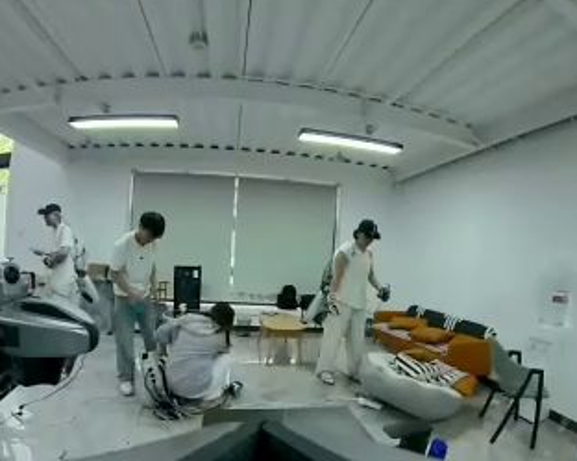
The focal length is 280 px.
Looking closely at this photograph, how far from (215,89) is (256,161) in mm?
2195

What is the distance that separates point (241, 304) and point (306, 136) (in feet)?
10.064

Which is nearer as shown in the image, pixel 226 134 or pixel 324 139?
pixel 324 139

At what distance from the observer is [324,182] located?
16.551 feet

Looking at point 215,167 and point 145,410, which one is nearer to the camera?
point 145,410

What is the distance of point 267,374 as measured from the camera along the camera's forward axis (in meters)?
2.856

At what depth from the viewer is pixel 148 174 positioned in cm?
458.3

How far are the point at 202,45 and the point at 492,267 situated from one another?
12.490 feet

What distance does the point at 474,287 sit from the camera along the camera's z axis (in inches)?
128.66

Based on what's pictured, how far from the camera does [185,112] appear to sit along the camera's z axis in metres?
3.362

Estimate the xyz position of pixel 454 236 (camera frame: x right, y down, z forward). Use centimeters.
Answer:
(235.3, 1.6, 375.6)

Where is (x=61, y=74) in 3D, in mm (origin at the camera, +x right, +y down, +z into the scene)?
(-2199, -1683, 2205)

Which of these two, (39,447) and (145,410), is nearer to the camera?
(39,447)

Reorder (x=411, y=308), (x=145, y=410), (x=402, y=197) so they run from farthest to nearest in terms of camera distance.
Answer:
(x=402, y=197), (x=411, y=308), (x=145, y=410)

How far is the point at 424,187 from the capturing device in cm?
447.6

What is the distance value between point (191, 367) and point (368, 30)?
2884 millimetres

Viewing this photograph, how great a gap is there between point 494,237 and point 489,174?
801 mm

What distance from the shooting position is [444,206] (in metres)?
4.003

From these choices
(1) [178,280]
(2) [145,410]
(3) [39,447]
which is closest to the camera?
(3) [39,447]

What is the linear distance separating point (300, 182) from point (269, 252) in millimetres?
1360

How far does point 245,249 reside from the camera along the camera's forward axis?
4.827 m

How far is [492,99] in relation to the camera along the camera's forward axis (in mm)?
2523

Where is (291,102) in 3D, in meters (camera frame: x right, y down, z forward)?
(0.041, -1.288, 2.784)
